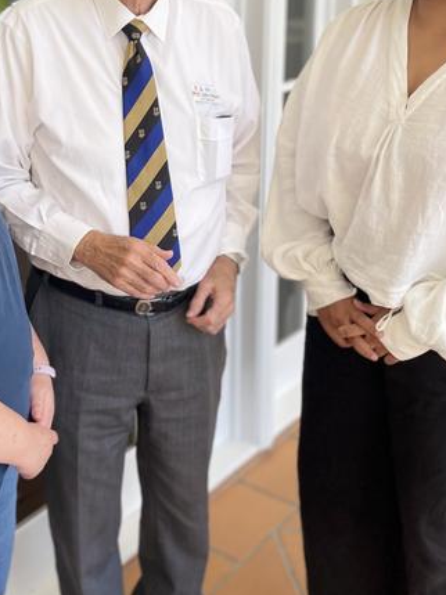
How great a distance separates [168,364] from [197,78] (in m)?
0.59

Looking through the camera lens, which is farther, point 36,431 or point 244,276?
point 244,276

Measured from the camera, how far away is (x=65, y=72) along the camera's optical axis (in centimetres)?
162

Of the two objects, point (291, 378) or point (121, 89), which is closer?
point (121, 89)

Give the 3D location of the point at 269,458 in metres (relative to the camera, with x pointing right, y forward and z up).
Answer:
(0.15, 3.05, -0.54)

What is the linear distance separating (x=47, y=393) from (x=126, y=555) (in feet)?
3.89

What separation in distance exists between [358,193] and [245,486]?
4.88 ft

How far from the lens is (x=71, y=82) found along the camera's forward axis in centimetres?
162

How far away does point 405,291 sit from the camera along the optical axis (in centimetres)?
162

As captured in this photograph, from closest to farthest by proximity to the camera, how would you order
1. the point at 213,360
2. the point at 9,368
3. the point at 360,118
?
the point at 9,368
the point at 360,118
the point at 213,360

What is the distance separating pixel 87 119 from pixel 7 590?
133 centimetres

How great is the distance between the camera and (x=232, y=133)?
1.82m

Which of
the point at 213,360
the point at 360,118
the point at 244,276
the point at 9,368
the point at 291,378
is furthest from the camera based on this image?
the point at 291,378

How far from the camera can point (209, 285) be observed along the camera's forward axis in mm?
1817

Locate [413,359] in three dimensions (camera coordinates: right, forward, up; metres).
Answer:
(0.35, 1.70, -0.11)

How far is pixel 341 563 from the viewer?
204cm

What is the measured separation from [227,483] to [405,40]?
173cm

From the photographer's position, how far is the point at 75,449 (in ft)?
5.95

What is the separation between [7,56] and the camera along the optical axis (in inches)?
63.0

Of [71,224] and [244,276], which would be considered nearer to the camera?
[71,224]

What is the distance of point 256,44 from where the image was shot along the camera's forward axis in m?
2.56

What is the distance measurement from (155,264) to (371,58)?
548 millimetres

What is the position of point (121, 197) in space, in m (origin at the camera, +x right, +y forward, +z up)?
(-0.20, 1.68, 0.20)
